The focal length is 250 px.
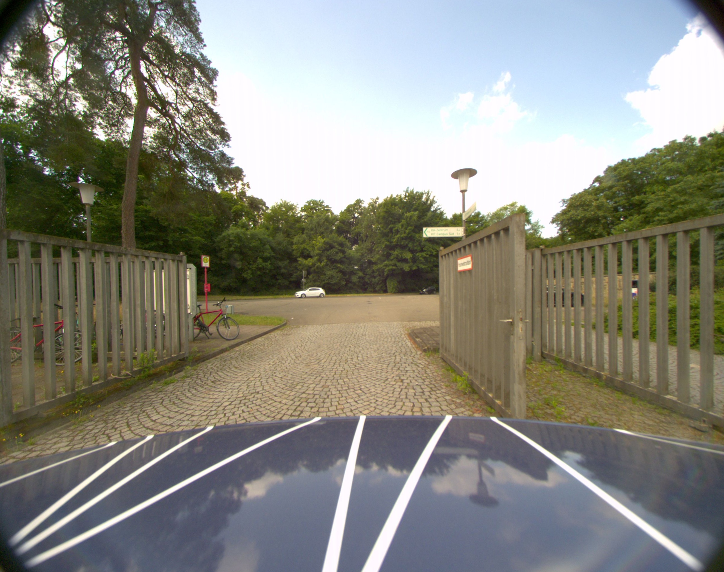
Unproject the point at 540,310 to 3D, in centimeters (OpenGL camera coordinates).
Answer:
(339, -42, -486)

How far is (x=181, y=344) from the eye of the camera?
17.2 ft

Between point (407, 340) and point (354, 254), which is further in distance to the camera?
point (354, 254)

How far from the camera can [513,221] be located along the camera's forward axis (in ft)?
204

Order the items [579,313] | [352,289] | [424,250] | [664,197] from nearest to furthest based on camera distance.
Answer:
[579,313], [664,197], [424,250], [352,289]

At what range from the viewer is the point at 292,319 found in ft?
46.2

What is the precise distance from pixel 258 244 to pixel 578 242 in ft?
159

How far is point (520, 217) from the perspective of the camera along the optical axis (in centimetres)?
6065

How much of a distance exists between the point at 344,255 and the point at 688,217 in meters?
40.6

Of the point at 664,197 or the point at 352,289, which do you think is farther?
the point at 352,289

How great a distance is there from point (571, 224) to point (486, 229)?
15.2 meters

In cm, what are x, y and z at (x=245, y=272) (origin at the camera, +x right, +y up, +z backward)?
(-2053, 279, -4419)

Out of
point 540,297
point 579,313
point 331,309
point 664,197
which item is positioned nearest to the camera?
point 579,313

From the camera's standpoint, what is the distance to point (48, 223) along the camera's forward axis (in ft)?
89.5

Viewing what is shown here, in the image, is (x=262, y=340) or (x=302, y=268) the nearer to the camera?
(x=262, y=340)

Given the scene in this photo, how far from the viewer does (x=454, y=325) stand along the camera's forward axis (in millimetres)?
4183

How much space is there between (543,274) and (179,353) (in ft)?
24.3

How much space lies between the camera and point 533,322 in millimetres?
4939

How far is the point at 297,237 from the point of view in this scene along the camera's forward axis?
46.9 meters

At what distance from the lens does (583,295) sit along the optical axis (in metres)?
4.08

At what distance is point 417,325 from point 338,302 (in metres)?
15.1

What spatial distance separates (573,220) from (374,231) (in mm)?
32585

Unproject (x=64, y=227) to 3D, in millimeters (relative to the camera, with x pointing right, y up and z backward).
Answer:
(-34997, 7163, -29787)
